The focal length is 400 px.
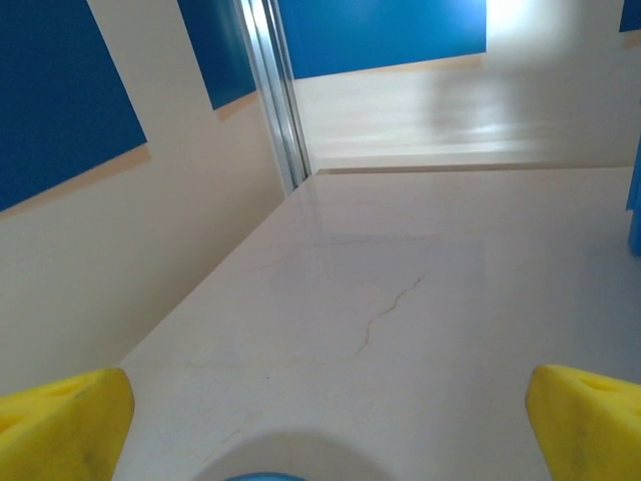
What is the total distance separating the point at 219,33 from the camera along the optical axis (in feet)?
1.53

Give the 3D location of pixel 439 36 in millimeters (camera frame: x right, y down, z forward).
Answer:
(138, -238, 457)

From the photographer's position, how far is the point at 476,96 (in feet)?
1.56

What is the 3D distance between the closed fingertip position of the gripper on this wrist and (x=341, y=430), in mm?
147

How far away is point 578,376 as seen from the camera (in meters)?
0.08

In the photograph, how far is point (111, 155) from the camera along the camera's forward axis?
343 mm

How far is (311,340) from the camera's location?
28.8 cm

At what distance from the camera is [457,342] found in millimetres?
260

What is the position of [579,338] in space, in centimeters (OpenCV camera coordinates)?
(16.1, 6.1, 24.3)

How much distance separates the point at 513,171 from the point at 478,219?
0.399 feet

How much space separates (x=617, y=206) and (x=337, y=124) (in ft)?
1.15

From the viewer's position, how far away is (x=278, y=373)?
10.51 inches

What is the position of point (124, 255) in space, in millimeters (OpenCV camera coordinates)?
(-179, 14, 358)

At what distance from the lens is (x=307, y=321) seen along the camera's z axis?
0.31 m

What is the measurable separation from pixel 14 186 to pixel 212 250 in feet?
0.70

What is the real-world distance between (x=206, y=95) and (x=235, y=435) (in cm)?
36.6

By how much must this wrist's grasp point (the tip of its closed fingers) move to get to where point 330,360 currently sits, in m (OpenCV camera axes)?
(0.005, 0.047, 0.175)

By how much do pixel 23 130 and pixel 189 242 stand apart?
18.5 cm

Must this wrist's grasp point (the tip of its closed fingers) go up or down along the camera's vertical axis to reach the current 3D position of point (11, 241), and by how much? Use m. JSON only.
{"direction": "up", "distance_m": 0.034}

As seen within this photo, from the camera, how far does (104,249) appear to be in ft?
1.11

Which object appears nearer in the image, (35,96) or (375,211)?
(35,96)

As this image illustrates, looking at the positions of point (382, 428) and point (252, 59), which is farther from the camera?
point (252, 59)

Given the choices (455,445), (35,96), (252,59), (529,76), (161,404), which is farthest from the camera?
(252,59)

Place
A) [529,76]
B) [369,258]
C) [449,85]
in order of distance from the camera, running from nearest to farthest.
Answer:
1. [369,258]
2. [529,76]
3. [449,85]

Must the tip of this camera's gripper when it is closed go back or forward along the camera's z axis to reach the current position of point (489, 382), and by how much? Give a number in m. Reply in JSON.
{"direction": "forward", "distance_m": 0.136}

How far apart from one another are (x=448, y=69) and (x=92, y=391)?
0.50 m

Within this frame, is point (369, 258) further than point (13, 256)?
Yes
